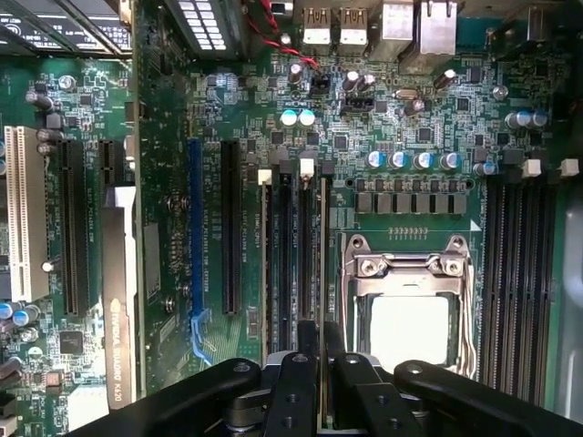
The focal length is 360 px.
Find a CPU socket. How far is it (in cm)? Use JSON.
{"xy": [404, 310], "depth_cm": 19.2}
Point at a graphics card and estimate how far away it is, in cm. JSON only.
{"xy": [117, 300], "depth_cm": 12.2}
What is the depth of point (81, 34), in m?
0.169
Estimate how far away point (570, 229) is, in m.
0.199
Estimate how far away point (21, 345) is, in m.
0.190
